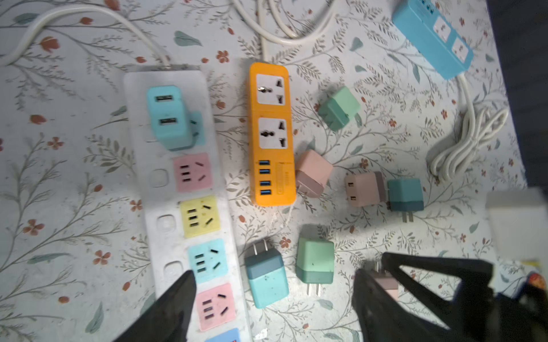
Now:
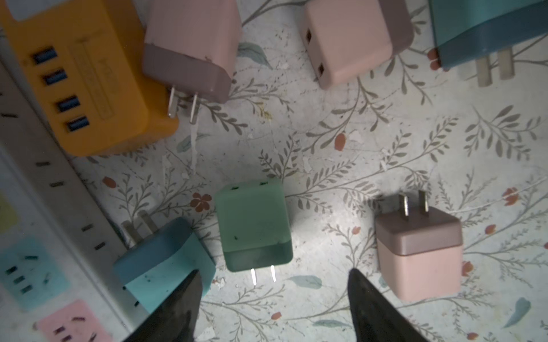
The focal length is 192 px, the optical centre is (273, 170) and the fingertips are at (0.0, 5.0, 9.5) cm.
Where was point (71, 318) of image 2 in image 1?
[217, 294]
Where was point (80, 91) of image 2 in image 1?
[273, 180]
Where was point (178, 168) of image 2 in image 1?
[279, 221]
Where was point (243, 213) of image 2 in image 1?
[318, 251]
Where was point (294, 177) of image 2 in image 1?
[332, 241]
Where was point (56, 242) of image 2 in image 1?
[231, 245]
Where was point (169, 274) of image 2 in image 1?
[276, 278]
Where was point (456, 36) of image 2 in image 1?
[397, 201]
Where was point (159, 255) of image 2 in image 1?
[276, 265]
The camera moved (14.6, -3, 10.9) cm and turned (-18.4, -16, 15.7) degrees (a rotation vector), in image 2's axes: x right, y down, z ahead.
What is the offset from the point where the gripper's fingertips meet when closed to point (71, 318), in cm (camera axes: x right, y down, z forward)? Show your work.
Match in image 1: (217, 294)
Lens distortion: small
With the camera's turn undone = (217, 294) rotated by (18.4, 16, -15.7) degrees = (298, 220)
Disparity in x = 298 − 71 = 227 px
Pixels from centre = 298 − 273 = 25 px
Depth = (focal length × move right − pixels from centre × move ahead) / disparity = (192 × 14.6 − 25 × 10.9) / 227 = (2803.2 − 272.5) / 227 = 2530.7 / 227 = 11.1 cm
Right of the camera ≈ -11.7 cm
Down from the camera ≈ 8.0 cm
Offset = (right, down, depth) − fingertips = (-11.7, 8.0, 11.1) − (0.0, 5.0, 9.5) = (-11.7, 3.0, 1.6) cm
Between the fingers? no
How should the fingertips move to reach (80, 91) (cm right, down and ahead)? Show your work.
Match in image 1: (273, 180)
Lens distortion: small
With the camera's turn undone = (273, 180) rotated by (18.4, 16, -15.7) degrees = (323, 108)
Disparity in x = 323 − 80 = 243 px
Pixels from centre = 323 − 273 = 50 px
Depth = (focal length × move right − pixels from centre × move ahead) / disparity = (192 × 14.6 − 50 × 10.9) / 243 = (2803.2 − 545) / 243 = 2258.2 / 243 = 9.3 cm
Right of the camera ≈ -9.4 cm
Down from the camera ≈ -3.6 cm
Offset = (right, down, depth) − fingertips = (-9.4, -3.6, 9.3) − (0.0, 5.0, 9.5) = (-9.4, -8.6, -0.2) cm
Between the fingers? no
